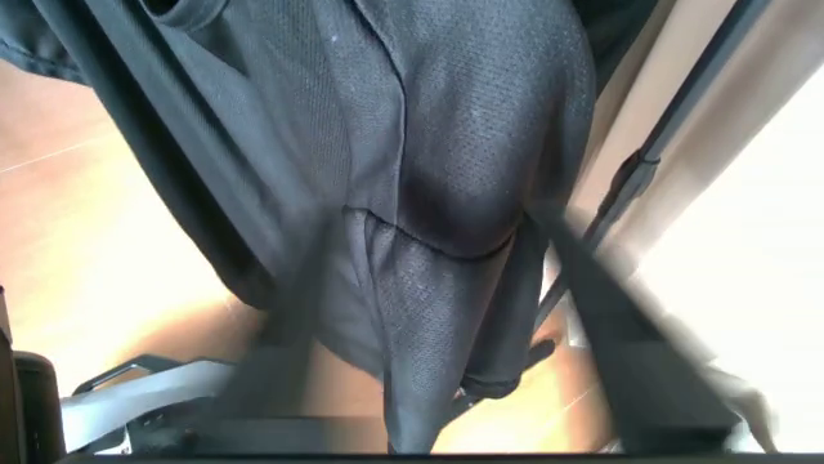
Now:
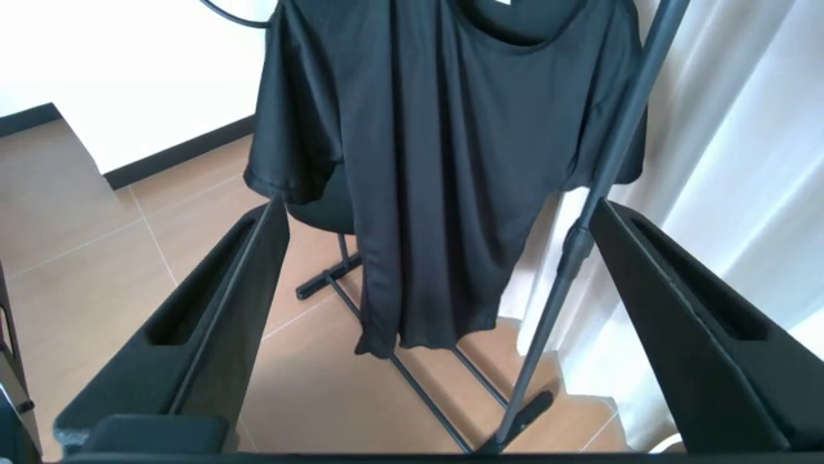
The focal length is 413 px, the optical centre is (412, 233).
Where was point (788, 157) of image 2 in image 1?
out of view
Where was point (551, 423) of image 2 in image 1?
[548, 371]
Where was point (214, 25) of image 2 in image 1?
out of view
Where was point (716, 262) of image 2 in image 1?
[771, 226]
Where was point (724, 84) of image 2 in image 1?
out of view
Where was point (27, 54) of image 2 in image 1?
out of view
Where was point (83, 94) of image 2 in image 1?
out of view
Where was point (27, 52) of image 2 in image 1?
out of view
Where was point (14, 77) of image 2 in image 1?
out of view
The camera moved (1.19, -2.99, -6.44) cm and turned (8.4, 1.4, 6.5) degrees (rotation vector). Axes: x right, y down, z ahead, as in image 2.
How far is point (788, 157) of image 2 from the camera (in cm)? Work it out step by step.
Match in image 1: out of view, so can't triangulate
Depth: about 53.4 cm
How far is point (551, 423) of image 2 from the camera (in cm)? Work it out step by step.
Match in image 1: (548, 371)
Lens distortion: small
Corrected for the turn = (548, 371) rotated by (-8.4, -1.4, -6.5) degrees = (564, 424)
Parallax in x = 564 - 551 = 13 px
Pixels from centre = 564 - 412 = 152 px
Depth = (focal length * move right - pixels from centre * move ahead) / parallax = (413 * 1.19 - 152 * (-6.44)) / 13 = (491.47 - (-978.88)) / 13 = 1470.35 / 13 = 113.1 cm
